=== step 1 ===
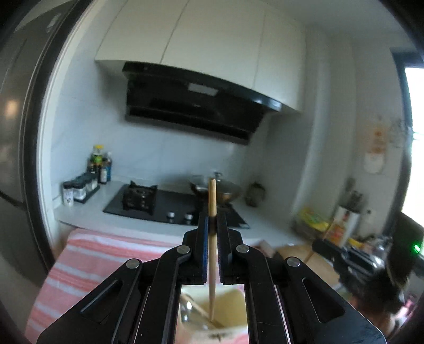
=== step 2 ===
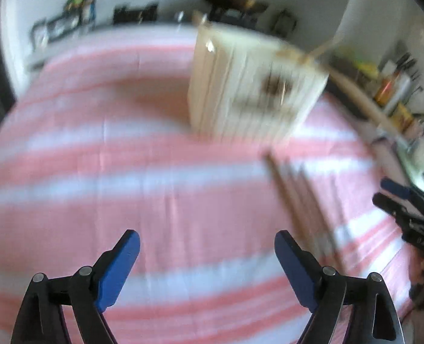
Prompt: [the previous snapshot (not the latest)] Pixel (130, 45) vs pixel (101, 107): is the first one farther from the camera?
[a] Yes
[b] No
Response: b

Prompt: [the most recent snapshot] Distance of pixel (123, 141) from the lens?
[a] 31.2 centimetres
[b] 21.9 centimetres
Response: b

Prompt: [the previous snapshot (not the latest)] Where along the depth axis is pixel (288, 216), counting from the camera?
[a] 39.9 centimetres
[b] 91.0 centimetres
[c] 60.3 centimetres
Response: b

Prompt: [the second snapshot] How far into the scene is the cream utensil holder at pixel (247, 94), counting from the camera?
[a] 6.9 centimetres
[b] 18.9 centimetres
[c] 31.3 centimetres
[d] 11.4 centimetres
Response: b

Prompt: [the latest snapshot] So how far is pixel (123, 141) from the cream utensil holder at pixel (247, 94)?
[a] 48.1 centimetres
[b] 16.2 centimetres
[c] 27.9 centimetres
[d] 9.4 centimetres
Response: b

